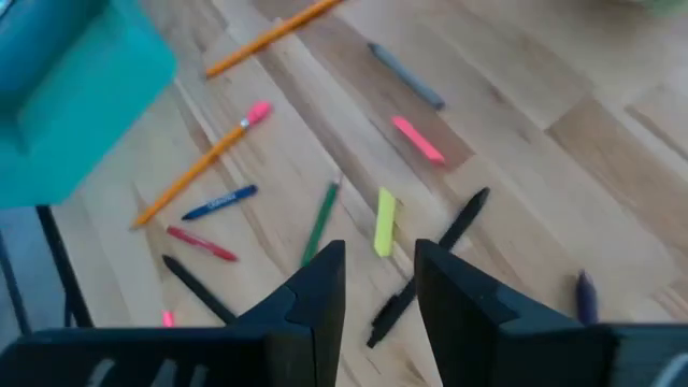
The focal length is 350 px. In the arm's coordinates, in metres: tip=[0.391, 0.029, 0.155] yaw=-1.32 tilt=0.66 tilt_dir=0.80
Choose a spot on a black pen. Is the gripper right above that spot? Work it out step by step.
Black pen: at (388, 316)
Going straight down, the gripper lands at: (449, 258)
Offset right in the picture ≈ -0.046 m
Offset up in the picture ≈ -0.043 m
Picture right, in the arm's axes = (cos(yaw), sin(yaw)) = (cos(-1.32), sin(-1.32)) = (0.248, -0.969)
Picture up, in the arm's axes = (-sin(yaw), cos(yaw)) = (0.969, 0.248)
Move = offset right · picture right + offset up · picture up = -0.046 · (0.248, -0.969) + (-0.043) · (0.969, 0.248) = (-0.053, 0.034) m
Target = tip + move = (0.391, 0.029) + (-0.053, 0.034) = (0.338, 0.063) m
Length of the move = √((-0.053)² + 0.034²) = 0.063 m
Lined up (within 0.02 m)? 0.063 ≥ 0.02, so no
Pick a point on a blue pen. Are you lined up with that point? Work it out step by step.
Blue pen: at (226, 200)
Going straight down, the gripper lands at: (449, 258)
Offset right in the picture ≈ -0.198 m
Offset up in the picture ≈ 0.054 m
Picture right, in the arm's axes = (cos(yaw), sin(yaw)) = (cos(-1.32), sin(-1.32)) = (0.248, -0.969)
Picture up, in the arm's axes = (-sin(yaw), cos(yaw)) = (0.969, 0.248)
Move = offset right · picture right + offset up · picture up = -0.198 · (0.248, -0.969) + 0.054 · (0.969, 0.248) = (0.003, 0.205) m
Target = tip + move = (0.391, 0.029) + (0.003, 0.205) = (0.394, 0.234) m
Length of the move = √(0.003² + 0.205²) = 0.205 m
Lined up (within 0.02 m)? 0.205 ≥ 0.02, so no
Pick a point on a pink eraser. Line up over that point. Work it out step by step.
Pink eraser: at (402, 124)
Going straight down, the gripper lands at: (449, 258)
Offset right in the picture ≈ -0.026 m
Offset up in the picture ≈ 0.097 m
Picture right, in the arm's axes = (cos(yaw), sin(yaw)) = (cos(-1.32), sin(-1.32)) = (0.248, -0.969)
Picture up, in the arm's axes = (-sin(yaw), cos(yaw)) = (0.969, 0.248)
Move = offset right · picture right + offset up · picture up = -0.026 · (0.248, -0.969) + 0.097 · (0.969, 0.248) = (0.088, 0.049) m
Target = tip + move = (0.391, 0.029) + (0.088, 0.049) = (0.479, 0.078) m
Length of the move = √(0.088² + 0.049²) = 0.101 m
Lined up before moving (within 0.02 m)? 0.101 ≥ 0.02, so no
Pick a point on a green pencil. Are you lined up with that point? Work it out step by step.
Green pencil: at (326, 209)
Going straight down, the gripper lands at: (449, 258)
Offset right in the picture ≈ -0.097 m
Offset up in the picture ≈ 0.040 m
Picture right, in the arm's axes = (cos(yaw), sin(yaw)) = (cos(-1.32), sin(-1.32)) = (0.248, -0.969)
Picture up, in the arm's axes = (-sin(yaw), cos(yaw)) = (0.969, 0.248)
Move = offset right · picture right + offset up · picture up = -0.097 · (0.248, -0.969) + 0.040 · (0.969, 0.248) = (0.015, 0.104) m
Target = tip + move = (0.391, 0.029) + (0.015, 0.104) = (0.406, 0.133) m
Length of the move = √(0.015² + 0.104²) = 0.105 m
Lined up (within 0.02 m)? 0.105 ≥ 0.02, so no
